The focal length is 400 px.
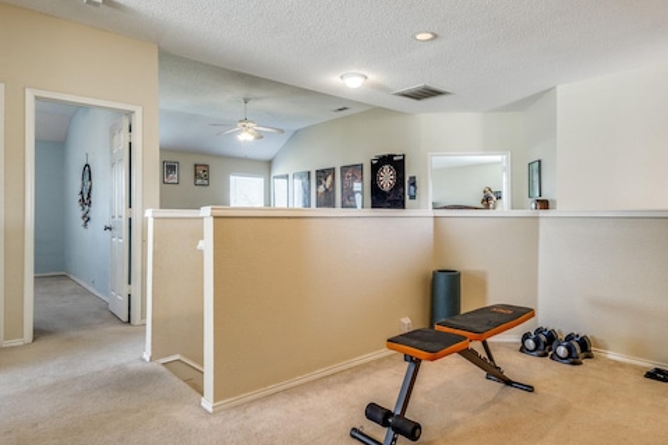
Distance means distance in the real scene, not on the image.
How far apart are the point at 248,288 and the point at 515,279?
2438mm

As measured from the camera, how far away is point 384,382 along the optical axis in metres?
2.63

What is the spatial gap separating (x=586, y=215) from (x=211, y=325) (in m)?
3.02

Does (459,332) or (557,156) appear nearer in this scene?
(459,332)

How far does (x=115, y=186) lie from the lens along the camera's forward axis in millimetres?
4526

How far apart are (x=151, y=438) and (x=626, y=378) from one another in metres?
2.95

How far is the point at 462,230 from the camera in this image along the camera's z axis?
3.59m

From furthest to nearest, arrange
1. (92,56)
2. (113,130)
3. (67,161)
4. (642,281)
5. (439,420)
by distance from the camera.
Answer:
(67,161), (113,130), (92,56), (642,281), (439,420)

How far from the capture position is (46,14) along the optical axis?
11.1 feet

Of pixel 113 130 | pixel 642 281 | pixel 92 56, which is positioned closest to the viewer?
pixel 642 281

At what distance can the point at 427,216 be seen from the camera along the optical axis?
3.52 meters

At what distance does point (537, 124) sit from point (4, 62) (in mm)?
5796

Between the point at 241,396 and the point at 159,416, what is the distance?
0.43 metres

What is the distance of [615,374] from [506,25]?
281 cm

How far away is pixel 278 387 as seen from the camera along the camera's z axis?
2.50 m

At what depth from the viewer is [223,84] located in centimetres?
584

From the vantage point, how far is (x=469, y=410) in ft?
7.38

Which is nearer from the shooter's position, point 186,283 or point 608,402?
point 608,402

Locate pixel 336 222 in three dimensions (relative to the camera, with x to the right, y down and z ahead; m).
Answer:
(0.02, 0.00, 2.85)

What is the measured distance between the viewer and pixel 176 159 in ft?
30.5

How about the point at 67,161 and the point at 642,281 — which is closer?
the point at 642,281

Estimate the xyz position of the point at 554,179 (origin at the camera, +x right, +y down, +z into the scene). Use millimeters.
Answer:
(2683, -527, 4816)

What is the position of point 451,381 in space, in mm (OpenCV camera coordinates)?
(773, 1042, 2651)
